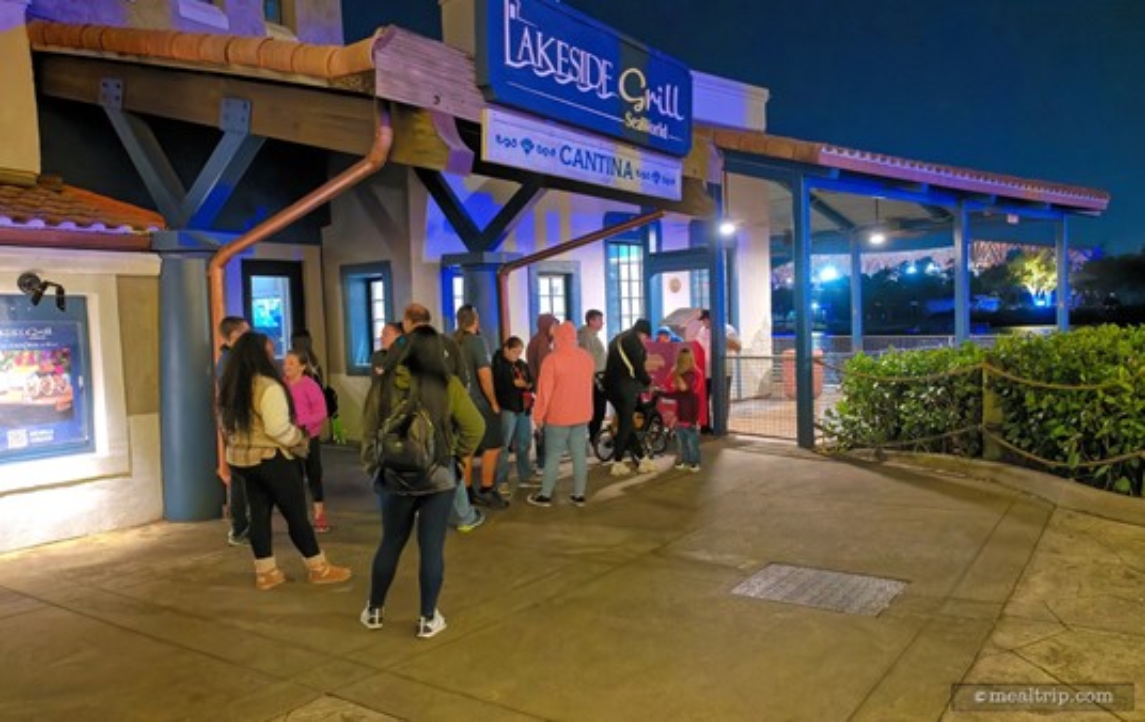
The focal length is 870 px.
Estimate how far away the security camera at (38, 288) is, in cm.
639.1
